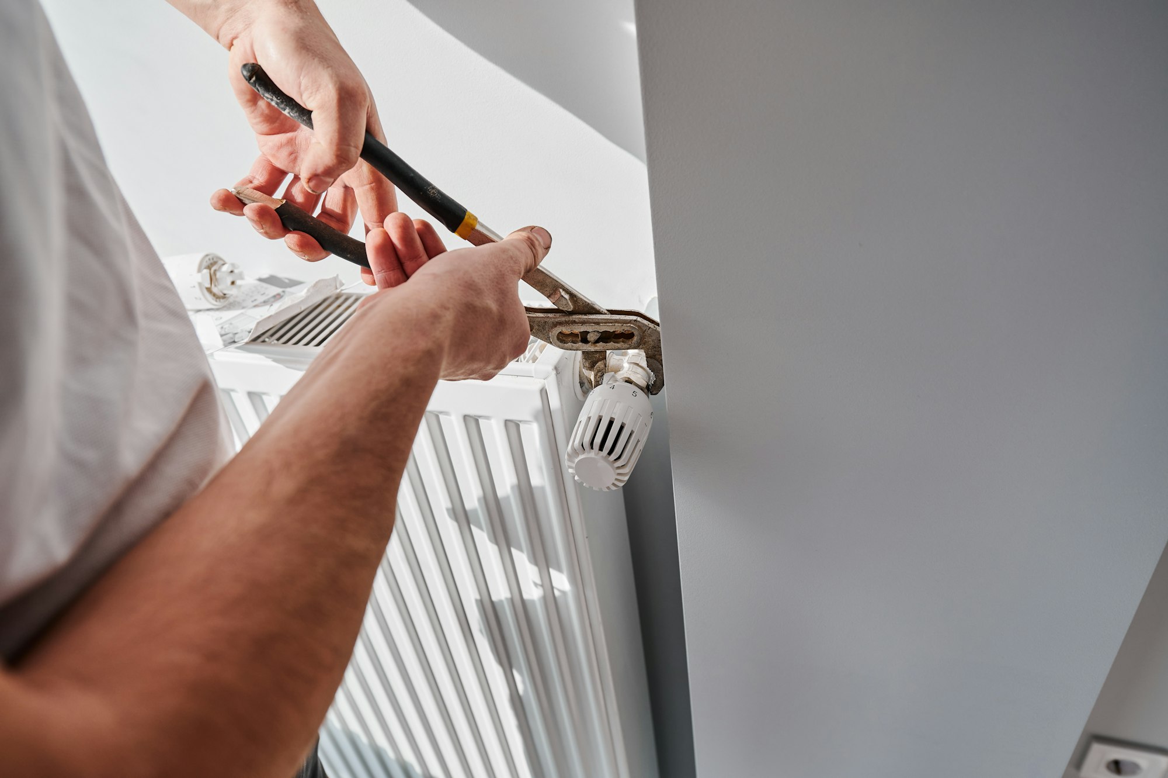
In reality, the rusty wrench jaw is five centimetres wide.
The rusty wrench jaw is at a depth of forty-five centimetres.
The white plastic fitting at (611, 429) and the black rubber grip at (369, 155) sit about twenty centimetres from each other.
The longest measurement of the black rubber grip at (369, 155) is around fourteen centimetres.
